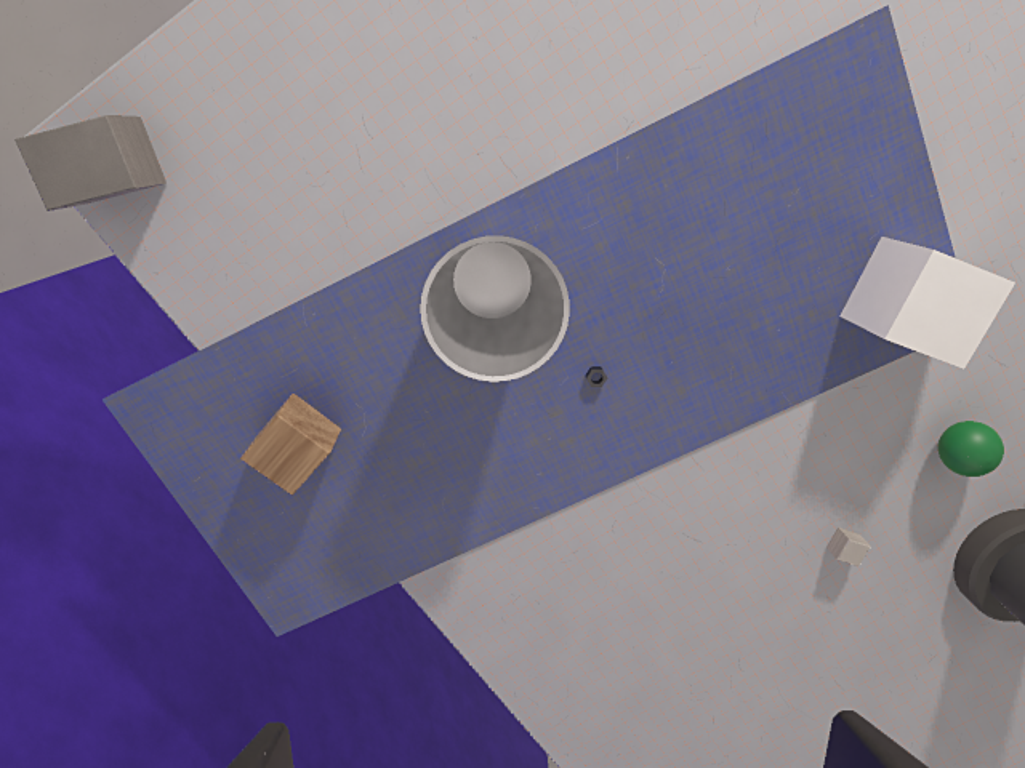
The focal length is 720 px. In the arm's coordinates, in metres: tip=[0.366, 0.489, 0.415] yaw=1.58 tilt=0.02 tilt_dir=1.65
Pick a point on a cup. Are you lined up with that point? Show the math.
Cup: at (495, 308)
Going straight down, the gripper lands at: (497, 278)
Error right in the image ≈ -0.001 m
Error up in the image ≈ -0.020 m
Image right, in the arm's axes = (cos(yaw), sin(yaw)) = (cos(1.58), sin(1.58)) = (-0.009, 1.000)
Image up, in the arm's axes = (-sin(yaw), cos(yaw)) = (-1.000, -0.009)
Move = error right × image right + error up × image up = -0.001 × (-0.009, 1.000) + (-0.020) × (-1.000, -0.009) = (0.020, -0.001) m
New position = tip + move = (0.366, 0.489) + (0.020, -0.001) = (0.386, 0.488) m
Length of the move = √(0.020² + (-0.001)²) = 0.02002 m
Lined up (within 0.02 m)? 0.02002 ≥ 0.02, so no
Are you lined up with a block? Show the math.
Block: at (292, 444)
Going straight down, the gripper lands at: (497, 278)
Error right in the image ≈ -0.133 m
Error up in the image ≈ -0.099 m
Image right, in the arm's axes = (cos(yaw), sin(yaw)) = (cos(1.58), sin(1.58)) = (-0.009, 1.000)
Image up, in the arm's axes = (-sin(yaw), cos(yaw)) = (-1.000, -0.009)
Move = error right × image right + error up × image up = -0.133 × (-0.009, 1.000) + (-0.099) × (-1.000, -0.009) = (0.100, -0.132) m
New position = tip + move = (0.366, 0.489) + (0.100, -0.132) = (0.466, 0.357) m
Length of the move = √(0.100² + (-0.132)²) = 0.166 m
Lined up (within 0.02 m)? 0.166 ≥ 0.02, so no
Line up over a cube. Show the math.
Cube: at (926, 301)
Going straight down, the gripper lands at: (497, 278)
Error right in the image ≈ 0.256 m
Error up in the image ≈ -0.005 m
Image right, in the arm's axes = (cos(yaw), sin(yaw)) = (cos(1.58), sin(1.58)) = (-0.009, 1.000)
Image up, in the arm's axes = (-sin(yaw), cos(yaw)) = (-1.000, -0.009)
Move = error right × image right + error up × image up = 0.256 × (-0.009, 1.000) + (-0.005) × (-1.000, -0.009) = (0.003, 0.256) m
New position = tip + move = (0.366, 0.489) + (0.003, 0.256) = (0.369, 0.745) m
Length of the move = √(0.003² + 0.256²) = 0.256 m
Lined up before the move (within 0.02 m)? 0.256 ≥ 0.02, so no
